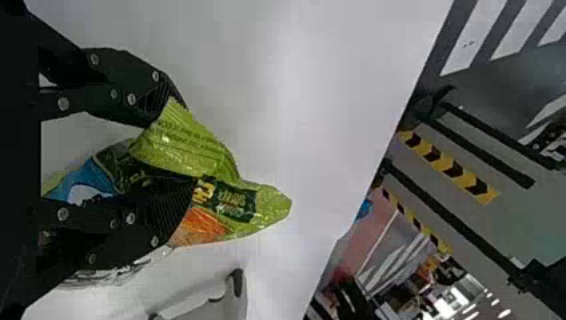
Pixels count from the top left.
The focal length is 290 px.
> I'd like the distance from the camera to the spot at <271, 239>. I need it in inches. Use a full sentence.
The estimated depth of the spot at <271, 239> from the camera is 20.4 inches.
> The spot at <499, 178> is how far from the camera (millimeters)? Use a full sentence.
Looking through the camera, the spot at <499, 178> is about 2110 millimeters away.
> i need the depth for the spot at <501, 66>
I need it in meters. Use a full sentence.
The distance from the camera to the spot at <501, 66> is 2.713 meters.
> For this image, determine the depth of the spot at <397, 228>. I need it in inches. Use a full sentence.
The distance from the camera to the spot at <397, 228> is 179.8 inches.
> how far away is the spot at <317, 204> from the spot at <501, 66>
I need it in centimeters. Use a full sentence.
The vector from the spot at <501, 66> to the spot at <317, 204> has a length of 311.5 centimeters.
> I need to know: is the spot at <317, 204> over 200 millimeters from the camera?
yes
